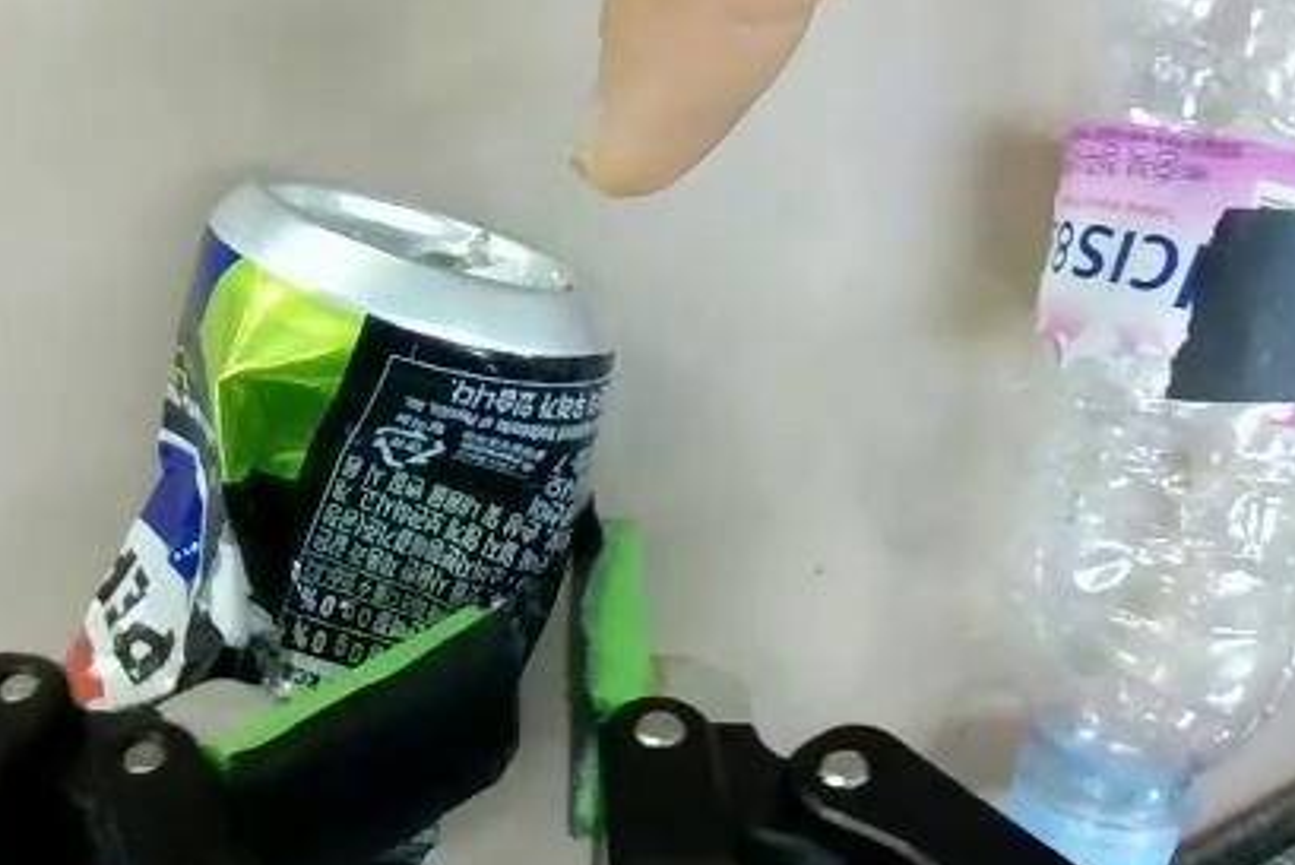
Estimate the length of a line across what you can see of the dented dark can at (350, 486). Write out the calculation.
Physical size ≈ 5.1 cm
Endpoints: (164, 427), (568, 556)
Size in the image = √((568 - 164)² + (556 - 427)²) = 424 px
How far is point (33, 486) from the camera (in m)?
0.171
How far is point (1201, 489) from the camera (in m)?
0.131
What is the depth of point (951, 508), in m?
0.177
